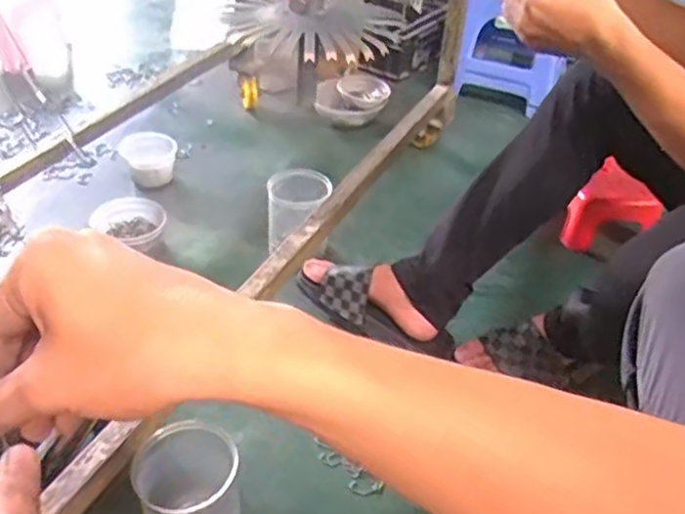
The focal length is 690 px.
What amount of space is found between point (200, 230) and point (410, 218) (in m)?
0.385

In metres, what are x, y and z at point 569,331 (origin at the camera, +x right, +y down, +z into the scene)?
(0.302, 0.100, 0.919)

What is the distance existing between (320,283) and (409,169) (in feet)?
1.411

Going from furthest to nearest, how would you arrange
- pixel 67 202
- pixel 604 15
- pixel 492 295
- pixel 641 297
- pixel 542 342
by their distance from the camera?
pixel 67 202
pixel 492 295
pixel 542 342
pixel 604 15
pixel 641 297

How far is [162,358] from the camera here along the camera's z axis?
0.274m

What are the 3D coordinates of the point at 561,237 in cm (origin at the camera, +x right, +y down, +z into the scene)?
(39.7, -3.5, 125.3)

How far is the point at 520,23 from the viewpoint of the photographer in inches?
26.29

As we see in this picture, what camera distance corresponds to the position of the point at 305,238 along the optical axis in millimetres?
961

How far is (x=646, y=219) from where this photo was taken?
1.227 meters

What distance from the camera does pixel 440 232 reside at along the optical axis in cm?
96.1

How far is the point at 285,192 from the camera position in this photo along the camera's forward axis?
113.7 centimetres

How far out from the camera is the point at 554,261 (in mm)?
1220

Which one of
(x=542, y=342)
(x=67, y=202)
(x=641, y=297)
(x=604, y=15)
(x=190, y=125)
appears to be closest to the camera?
(x=641, y=297)

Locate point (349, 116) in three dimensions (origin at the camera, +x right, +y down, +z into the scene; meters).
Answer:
(0.015, -0.303, 1.499)

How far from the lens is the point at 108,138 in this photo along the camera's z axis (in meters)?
1.470

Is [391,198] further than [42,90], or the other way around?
[42,90]

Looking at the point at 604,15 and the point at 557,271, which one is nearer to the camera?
the point at 604,15

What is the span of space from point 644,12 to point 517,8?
9.88 inches

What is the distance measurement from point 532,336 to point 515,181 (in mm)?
213

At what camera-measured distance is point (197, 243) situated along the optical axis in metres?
1.188

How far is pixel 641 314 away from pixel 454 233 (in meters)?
0.510

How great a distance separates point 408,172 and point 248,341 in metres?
1.128

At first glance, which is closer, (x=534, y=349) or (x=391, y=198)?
(x=534, y=349)
